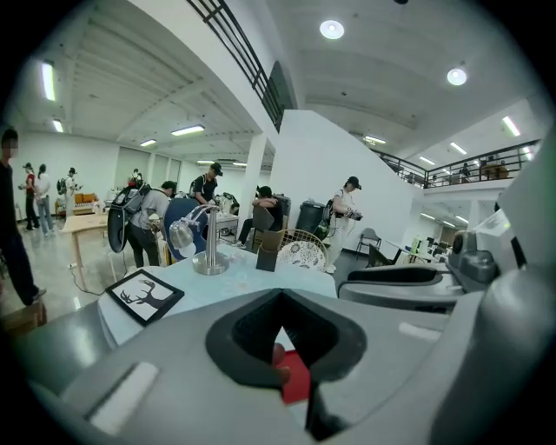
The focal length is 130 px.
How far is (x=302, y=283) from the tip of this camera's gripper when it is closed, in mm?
433

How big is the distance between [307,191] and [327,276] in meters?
2.72

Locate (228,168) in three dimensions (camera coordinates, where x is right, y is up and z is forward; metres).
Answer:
(-1.928, 2.114, 4.582)

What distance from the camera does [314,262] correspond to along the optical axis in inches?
37.84

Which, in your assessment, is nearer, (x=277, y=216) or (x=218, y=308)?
(x=218, y=308)

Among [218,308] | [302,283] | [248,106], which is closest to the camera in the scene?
[218,308]

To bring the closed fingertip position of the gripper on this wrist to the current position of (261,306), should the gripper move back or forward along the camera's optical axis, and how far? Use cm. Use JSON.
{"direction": "back", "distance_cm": 3.5}

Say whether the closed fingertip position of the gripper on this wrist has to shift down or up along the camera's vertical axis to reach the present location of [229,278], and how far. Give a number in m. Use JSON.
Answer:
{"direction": "down", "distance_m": 0.147}

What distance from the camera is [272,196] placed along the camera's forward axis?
204.4 cm

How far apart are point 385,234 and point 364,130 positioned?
3524 millimetres

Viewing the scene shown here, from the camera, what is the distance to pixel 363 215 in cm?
286.5

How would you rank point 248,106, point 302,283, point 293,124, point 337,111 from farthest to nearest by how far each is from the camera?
1. point 337,111
2. point 293,124
3. point 248,106
4. point 302,283

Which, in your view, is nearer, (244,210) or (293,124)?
(244,210)

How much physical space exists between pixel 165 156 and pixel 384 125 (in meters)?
8.12

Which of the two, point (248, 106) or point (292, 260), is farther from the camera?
point (248, 106)

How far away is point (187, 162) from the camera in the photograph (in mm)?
4428

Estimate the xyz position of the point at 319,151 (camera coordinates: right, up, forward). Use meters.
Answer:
(0.962, 1.759, 2.892)

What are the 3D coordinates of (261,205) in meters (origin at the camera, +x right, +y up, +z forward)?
(-0.277, 0.271, 1.923)

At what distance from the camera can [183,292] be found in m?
0.30

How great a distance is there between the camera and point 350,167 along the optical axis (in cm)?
279.4

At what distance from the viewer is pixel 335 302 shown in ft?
0.23

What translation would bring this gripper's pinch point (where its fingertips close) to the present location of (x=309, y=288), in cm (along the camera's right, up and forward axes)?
(10.6, -19.5, 35.3)

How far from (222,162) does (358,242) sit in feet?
17.33

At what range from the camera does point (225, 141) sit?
3198mm

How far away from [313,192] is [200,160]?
4.31 meters

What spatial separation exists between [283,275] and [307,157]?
3128 millimetres

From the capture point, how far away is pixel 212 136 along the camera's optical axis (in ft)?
10.37
